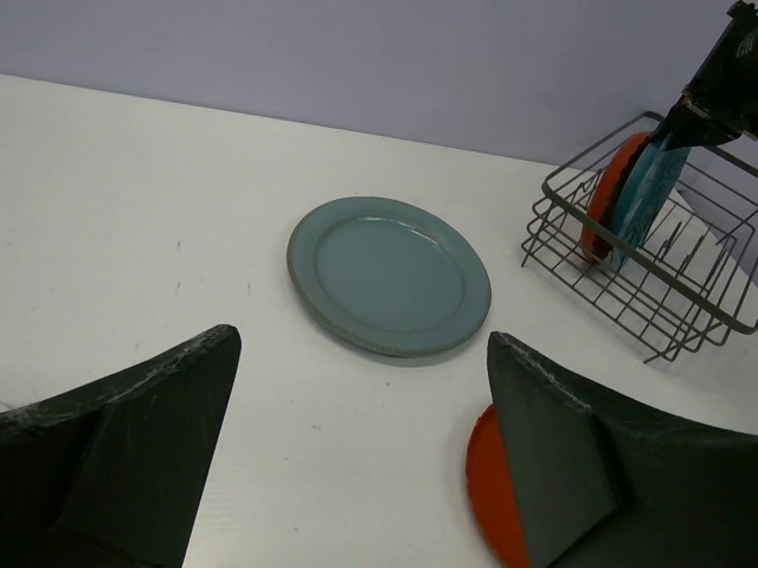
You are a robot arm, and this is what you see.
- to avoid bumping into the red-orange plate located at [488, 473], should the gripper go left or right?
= left
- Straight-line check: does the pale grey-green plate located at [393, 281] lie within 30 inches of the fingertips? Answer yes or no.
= Yes.
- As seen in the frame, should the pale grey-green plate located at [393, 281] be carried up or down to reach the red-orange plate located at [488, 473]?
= down
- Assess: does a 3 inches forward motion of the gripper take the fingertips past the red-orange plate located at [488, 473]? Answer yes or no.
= Yes.
